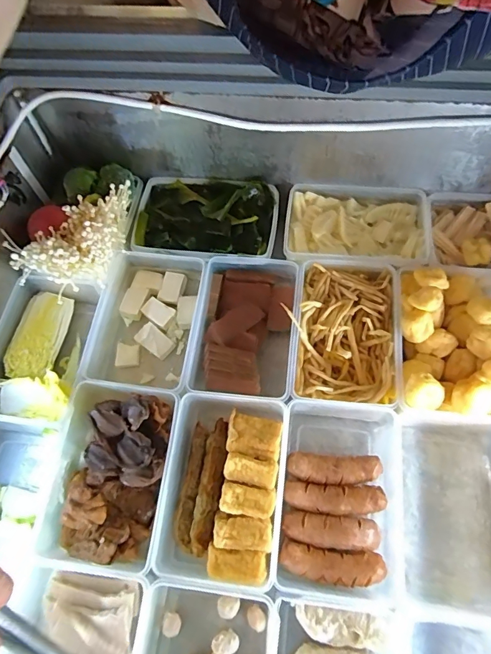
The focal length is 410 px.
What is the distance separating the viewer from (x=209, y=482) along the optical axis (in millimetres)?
470

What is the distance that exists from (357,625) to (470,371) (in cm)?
28.7

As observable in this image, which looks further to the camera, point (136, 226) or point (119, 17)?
point (136, 226)

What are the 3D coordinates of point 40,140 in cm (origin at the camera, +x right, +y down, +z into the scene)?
(-27.8, -25.4, 56.3)

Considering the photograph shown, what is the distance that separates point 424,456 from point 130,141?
1.817ft

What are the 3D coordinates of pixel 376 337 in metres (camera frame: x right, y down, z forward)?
(0.160, 0.013, 0.504)

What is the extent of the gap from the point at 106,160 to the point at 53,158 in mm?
73

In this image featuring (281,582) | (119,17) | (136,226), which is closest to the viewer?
(281,582)

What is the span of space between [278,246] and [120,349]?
25.7 centimetres

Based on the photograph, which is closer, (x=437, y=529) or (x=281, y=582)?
(x=281, y=582)

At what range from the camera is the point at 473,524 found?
461 mm

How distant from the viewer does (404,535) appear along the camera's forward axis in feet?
1.487

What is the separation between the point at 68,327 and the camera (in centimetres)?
57.2

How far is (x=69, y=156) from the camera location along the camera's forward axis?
59.6cm

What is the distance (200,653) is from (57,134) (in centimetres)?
64.3

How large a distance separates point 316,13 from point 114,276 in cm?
41.7

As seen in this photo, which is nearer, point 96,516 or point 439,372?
point 96,516

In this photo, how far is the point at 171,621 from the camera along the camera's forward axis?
0.430m

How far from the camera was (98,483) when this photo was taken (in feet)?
1.485

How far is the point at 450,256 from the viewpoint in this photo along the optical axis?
559mm

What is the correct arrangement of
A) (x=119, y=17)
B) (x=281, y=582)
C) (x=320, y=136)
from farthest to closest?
(x=320, y=136) → (x=119, y=17) → (x=281, y=582)

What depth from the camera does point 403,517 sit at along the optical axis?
460 mm

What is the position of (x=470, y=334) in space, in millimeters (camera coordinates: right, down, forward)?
(259, 8, 477)
